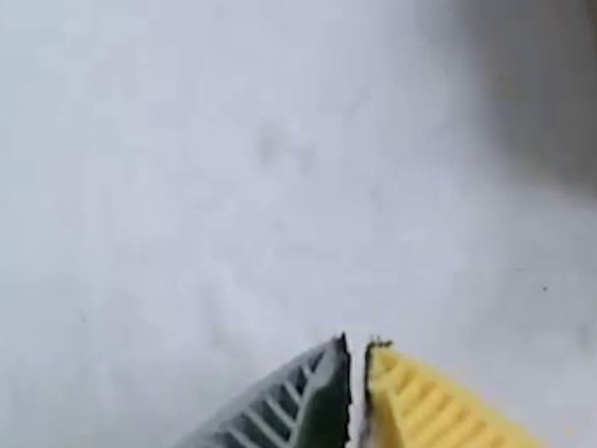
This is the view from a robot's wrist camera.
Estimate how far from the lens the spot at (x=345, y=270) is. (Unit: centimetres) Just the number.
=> 20.0
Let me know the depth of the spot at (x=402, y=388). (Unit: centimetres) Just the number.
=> 12.5
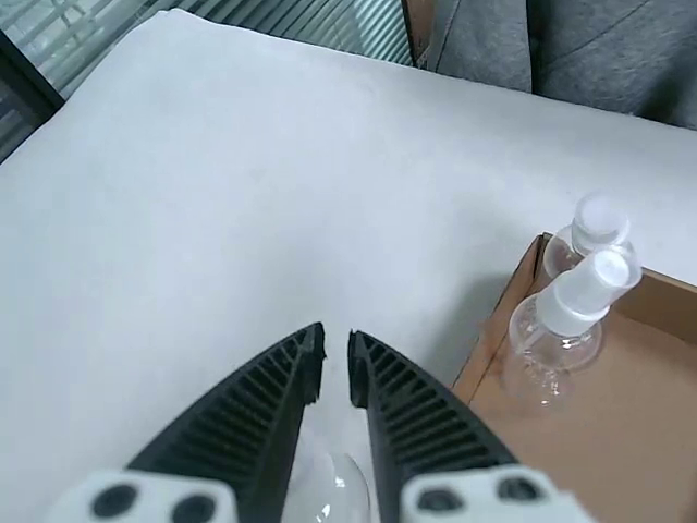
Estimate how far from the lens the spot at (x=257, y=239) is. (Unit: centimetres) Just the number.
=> 39.2
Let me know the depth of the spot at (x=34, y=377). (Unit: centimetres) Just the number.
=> 37.3
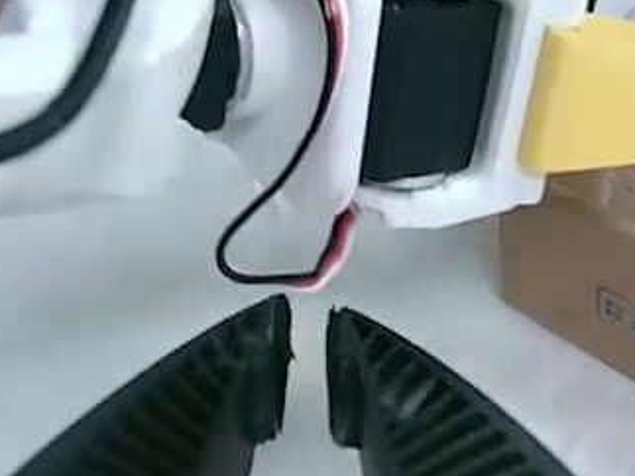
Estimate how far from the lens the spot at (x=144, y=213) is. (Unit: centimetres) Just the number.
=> 33.1
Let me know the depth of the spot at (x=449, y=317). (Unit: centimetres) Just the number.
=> 27.5
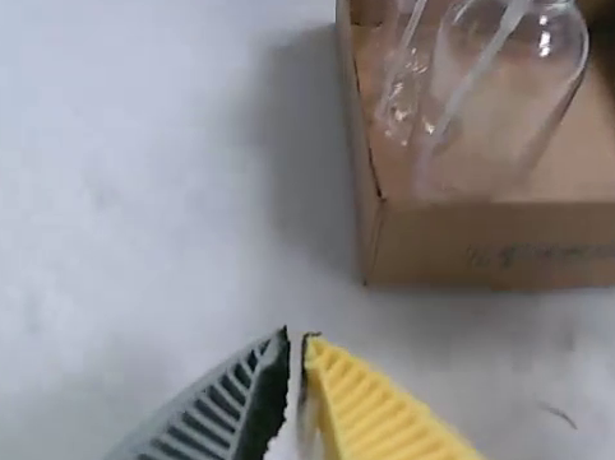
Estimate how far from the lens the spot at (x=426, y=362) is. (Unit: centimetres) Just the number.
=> 20.0
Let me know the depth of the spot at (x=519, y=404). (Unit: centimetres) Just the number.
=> 19.2
